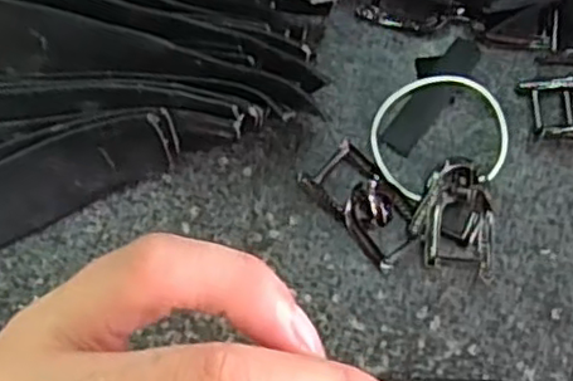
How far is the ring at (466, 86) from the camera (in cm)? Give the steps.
Edges: (368, 138), (509, 138)
Real size ≈ 4.9 cm
Apparent size = 509 - 368 = 141 px
Focal length ≈ 790 px
Depth = focal length * real size / apparent size = 790 * 4.9 / 141 = 27.5 cm
